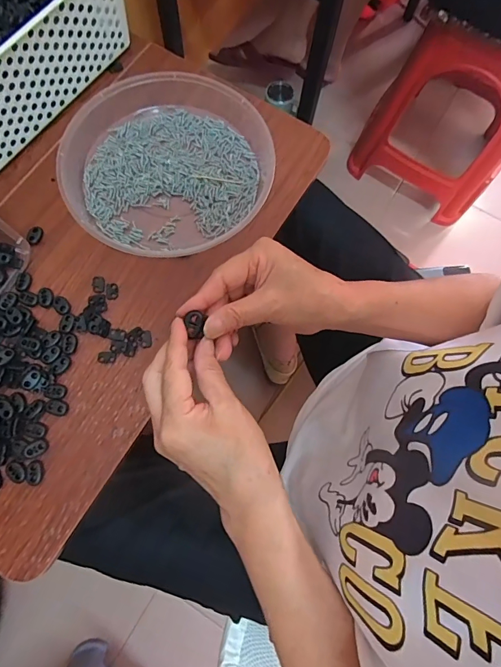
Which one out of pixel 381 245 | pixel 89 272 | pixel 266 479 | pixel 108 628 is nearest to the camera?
pixel 266 479

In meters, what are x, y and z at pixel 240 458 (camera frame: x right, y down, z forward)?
(-0.007, 0.083, 0.264)

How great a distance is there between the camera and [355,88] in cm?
114.4

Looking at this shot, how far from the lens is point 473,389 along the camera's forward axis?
0.793 ft

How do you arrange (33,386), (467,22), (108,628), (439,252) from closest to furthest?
(33,386) < (467,22) < (108,628) < (439,252)

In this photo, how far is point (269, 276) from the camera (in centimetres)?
29.5

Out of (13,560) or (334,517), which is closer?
(334,517)

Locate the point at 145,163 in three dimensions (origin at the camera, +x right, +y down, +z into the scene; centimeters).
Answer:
(-12.4, -20.2, 45.8)

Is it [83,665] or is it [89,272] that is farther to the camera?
[83,665]

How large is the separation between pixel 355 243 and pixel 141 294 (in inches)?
12.13

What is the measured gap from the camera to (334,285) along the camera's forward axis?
31.2cm

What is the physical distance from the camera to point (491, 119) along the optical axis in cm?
110.9

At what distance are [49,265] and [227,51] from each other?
95.5cm

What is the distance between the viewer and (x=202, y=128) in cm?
47.7

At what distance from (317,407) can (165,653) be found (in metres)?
0.739

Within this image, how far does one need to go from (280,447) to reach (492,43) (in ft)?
2.540

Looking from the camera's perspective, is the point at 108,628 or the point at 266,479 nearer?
the point at 266,479

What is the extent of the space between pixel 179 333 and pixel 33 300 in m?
0.224

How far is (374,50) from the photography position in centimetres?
115.7

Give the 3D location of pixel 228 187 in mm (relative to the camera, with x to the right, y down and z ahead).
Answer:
(-26, -171, 454)

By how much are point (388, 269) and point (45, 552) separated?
524 mm

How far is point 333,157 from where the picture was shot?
123.3cm

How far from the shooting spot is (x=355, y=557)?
261 mm
